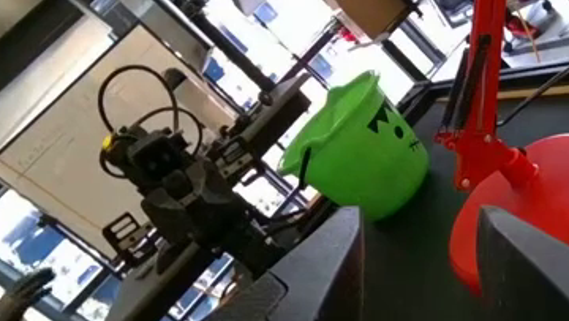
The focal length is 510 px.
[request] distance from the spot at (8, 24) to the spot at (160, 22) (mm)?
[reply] 3168mm
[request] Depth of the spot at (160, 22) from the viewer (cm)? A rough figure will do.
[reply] 146cm
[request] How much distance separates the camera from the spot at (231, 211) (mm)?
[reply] 761mm
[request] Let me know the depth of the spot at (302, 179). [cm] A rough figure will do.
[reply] 58cm
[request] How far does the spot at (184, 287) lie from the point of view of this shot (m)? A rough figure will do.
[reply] 1.21m
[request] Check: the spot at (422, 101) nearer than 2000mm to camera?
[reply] yep
